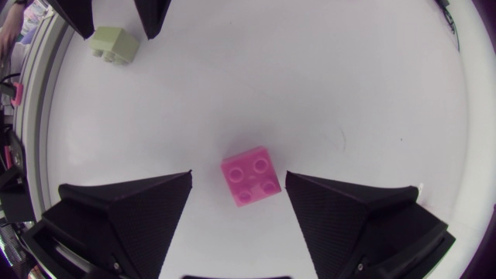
<question>Range to the pink duplo brick? (Unit: cm)</question>
<answer>The pink duplo brick sits about 10.8 centimetres away.</answer>
<question>the pink duplo brick how wide
(Unit: cm)</question>
<answer>About 3.1 centimetres.</answer>
